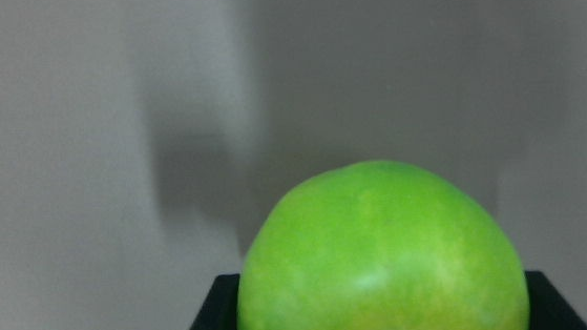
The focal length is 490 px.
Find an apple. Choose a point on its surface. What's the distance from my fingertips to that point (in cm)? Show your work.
Where the fingertips would meet: pixel (376, 287), depth ≈ 16.0 cm
Apple: pixel (374, 265), depth ≈ 11.5 cm
Forward = object depth - fingertip depth = 11.5 - 16.0 = -4.5 cm
Right of the fingertips ≈ -0.4 cm
Down from the fingertips ≈ -2.1 cm
Distance = √(forward² + right² + down²) = √((-4.5)² + (-0.4)² + (-2.1)²) = 5.0 cm
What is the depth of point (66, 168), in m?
0.16
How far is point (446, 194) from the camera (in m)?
0.14
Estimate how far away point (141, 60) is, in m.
0.16
